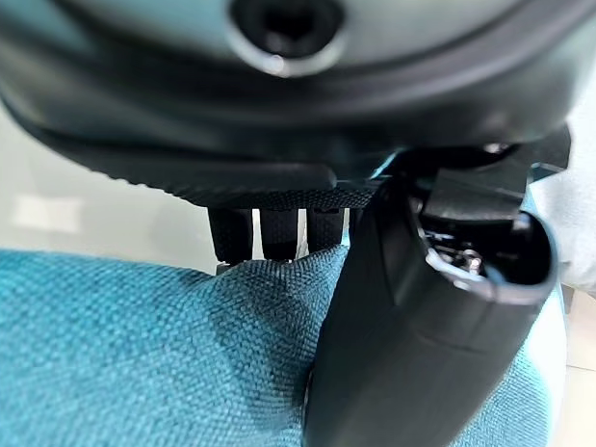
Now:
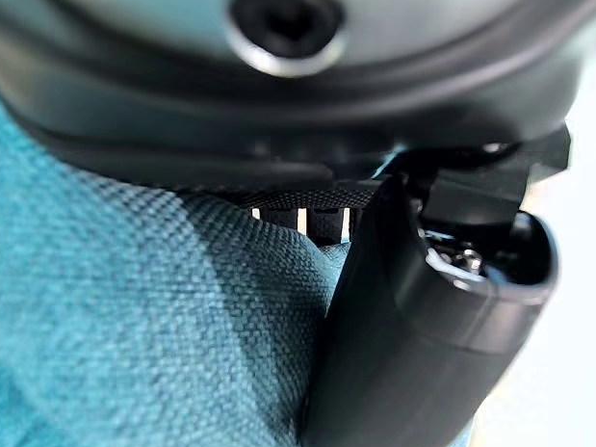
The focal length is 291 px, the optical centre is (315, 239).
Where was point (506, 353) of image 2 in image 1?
on the gripper
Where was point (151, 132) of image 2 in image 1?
on the gripper
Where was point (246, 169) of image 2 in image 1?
on the gripper
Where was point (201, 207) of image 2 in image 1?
moved
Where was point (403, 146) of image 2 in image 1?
on the gripper
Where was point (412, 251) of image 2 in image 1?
on the gripper
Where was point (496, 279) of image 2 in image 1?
on the gripper
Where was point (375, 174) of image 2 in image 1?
on the gripper
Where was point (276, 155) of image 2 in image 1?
on the gripper
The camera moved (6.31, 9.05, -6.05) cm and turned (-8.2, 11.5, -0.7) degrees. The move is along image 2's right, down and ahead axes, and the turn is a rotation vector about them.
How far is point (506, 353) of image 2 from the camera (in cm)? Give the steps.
Match in image 1: it moves with the camera, so can't triangulate
Depth by eye ≈ 6.4 cm
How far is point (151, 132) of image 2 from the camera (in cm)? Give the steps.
Match in image 1: it moves with the camera, so can't triangulate
Depth by eye ≈ 5.3 cm
